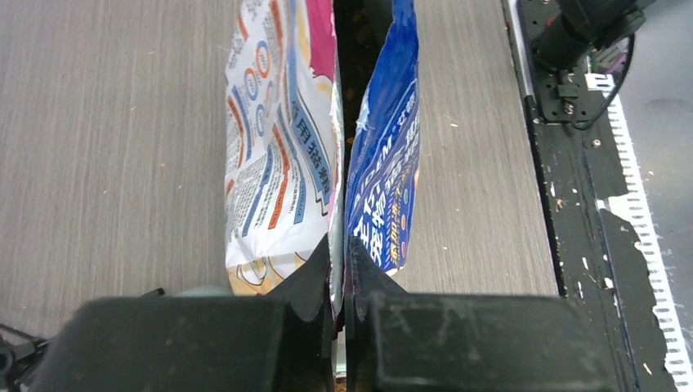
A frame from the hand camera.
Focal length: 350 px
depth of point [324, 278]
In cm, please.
I'd say 9 centimeters.
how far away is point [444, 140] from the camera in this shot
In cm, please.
Depth: 45 centimeters.
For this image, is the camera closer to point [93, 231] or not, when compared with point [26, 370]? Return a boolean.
false
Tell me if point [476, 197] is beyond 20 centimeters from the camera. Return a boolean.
true
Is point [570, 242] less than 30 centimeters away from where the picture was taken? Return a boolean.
false
